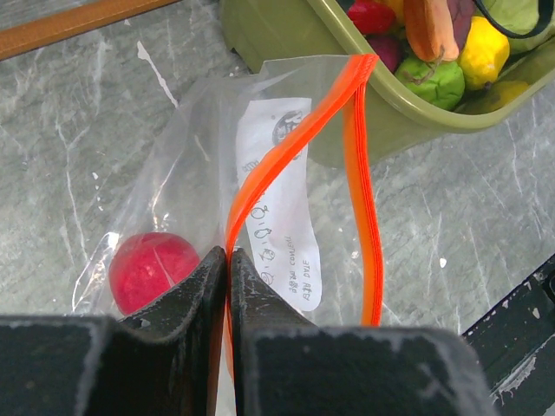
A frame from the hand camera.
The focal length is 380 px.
Prompt: Compute the depth of the spot at column 82, row 141 in camera coordinates. Measure in centimetres.
Response: ~32.8 cm

Prompt: Answer this for the image: the spot at column 34, row 298 closer to the camera than the spot at column 428, row 295?
Response: yes

Prompt: Measure the spot at column 82, row 141 to the spot at column 542, row 263, straight line. Measure in centimetres.
Response: ~52.7 cm

Prompt: Which sits closer to the camera, the spot at column 389, row 263 or the spot at column 542, row 263, in this frame?
Response: the spot at column 389, row 263

Prompt: How far away from the viewer does the spot at column 506, row 161 sit? Measure in centimetres.
Response: ~48.6 cm

